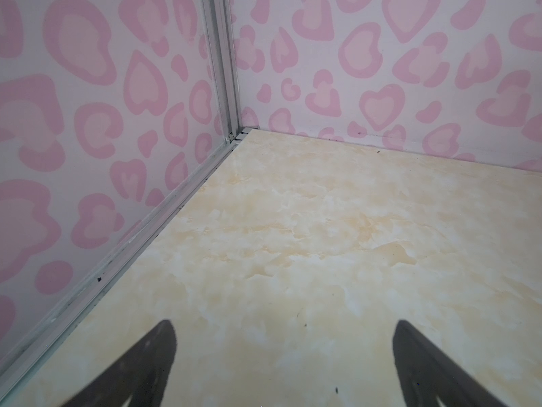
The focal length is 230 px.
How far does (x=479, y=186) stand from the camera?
31.4 centimetres

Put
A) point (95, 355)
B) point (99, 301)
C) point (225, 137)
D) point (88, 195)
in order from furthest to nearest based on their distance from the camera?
point (225, 137) → point (88, 195) → point (99, 301) → point (95, 355)

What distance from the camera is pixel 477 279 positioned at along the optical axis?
0.215 meters

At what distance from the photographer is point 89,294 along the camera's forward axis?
24.4 centimetres

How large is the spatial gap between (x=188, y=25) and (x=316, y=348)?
17.32 inches

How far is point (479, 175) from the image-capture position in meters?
0.332

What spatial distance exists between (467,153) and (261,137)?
14.67 inches

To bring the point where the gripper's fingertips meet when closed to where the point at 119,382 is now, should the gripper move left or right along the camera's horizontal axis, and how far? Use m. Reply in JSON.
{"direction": "left", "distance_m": 0.046}

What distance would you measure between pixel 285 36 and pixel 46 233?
415 millimetres

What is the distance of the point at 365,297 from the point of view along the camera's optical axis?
209 mm

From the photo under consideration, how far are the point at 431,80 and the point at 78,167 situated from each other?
495 millimetres

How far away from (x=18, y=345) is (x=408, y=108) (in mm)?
582

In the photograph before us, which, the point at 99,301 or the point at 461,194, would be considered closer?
the point at 99,301

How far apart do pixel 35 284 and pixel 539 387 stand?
446mm

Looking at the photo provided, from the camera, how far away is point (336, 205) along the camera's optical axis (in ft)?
0.980

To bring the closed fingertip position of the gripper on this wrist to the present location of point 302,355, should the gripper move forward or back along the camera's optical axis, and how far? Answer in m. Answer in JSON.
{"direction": "forward", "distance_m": 0.085}

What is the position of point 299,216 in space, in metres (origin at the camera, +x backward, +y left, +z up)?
(-0.287, -0.037, -0.016)

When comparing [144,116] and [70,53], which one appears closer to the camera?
[70,53]

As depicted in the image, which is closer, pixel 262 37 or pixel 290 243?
pixel 290 243

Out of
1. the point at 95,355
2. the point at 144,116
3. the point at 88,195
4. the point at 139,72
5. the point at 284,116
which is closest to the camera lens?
the point at 95,355

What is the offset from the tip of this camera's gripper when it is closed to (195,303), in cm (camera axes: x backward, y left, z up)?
(-12.0, 7.2, -3.5)

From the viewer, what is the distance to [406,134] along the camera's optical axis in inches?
15.95

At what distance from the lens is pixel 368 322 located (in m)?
0.193

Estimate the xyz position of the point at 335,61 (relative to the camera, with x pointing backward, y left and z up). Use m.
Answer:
(-0.380, -0.111, 0.225)

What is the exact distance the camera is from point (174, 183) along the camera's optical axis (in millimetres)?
402

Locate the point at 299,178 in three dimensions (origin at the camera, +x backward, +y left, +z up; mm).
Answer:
(-344, -43, 35)

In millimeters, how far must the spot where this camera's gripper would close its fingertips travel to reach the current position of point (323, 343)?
113
